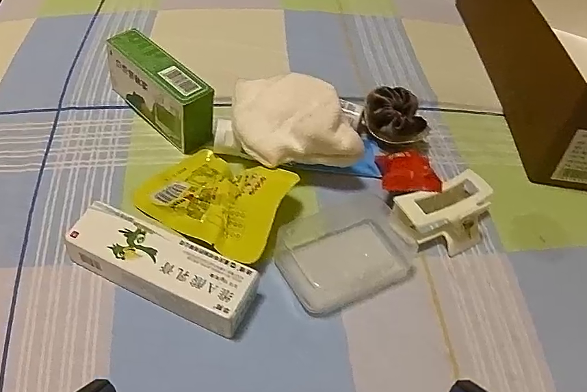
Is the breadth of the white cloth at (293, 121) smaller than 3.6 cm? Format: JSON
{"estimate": false}

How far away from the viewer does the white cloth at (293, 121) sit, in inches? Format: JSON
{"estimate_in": 14.5}

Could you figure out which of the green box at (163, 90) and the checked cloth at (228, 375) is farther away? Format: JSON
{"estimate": "green box"}

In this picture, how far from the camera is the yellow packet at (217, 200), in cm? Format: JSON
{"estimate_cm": 35.5}

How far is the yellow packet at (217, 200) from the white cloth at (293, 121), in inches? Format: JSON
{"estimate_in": 3.2}

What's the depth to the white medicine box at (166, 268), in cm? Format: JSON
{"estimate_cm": 31.0}

